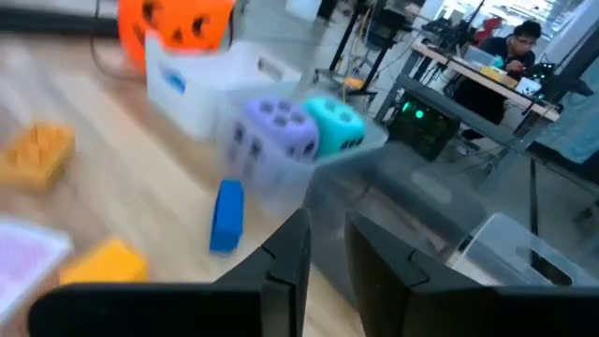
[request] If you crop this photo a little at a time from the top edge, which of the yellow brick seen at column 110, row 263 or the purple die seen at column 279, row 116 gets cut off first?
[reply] the purple die
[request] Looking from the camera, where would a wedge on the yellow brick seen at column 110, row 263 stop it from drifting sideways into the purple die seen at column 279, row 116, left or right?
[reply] right
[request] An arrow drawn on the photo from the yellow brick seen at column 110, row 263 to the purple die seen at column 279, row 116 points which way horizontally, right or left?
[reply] right
